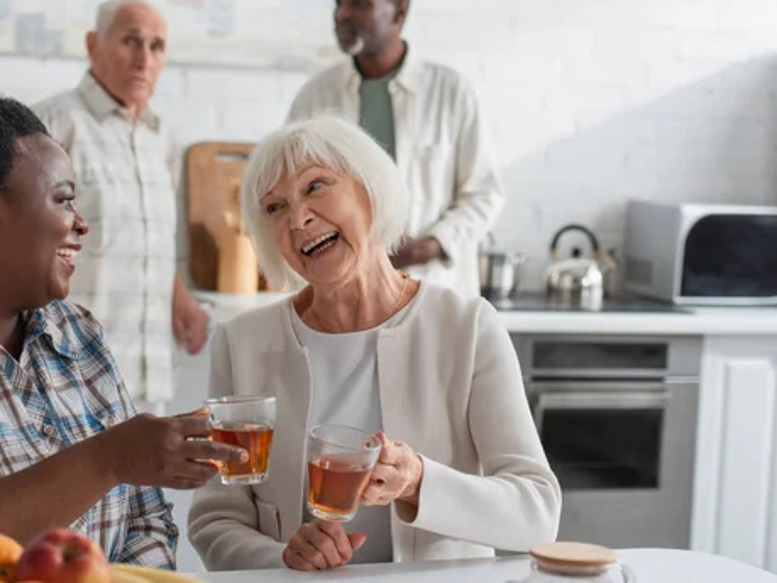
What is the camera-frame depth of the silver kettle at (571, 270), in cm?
417.6
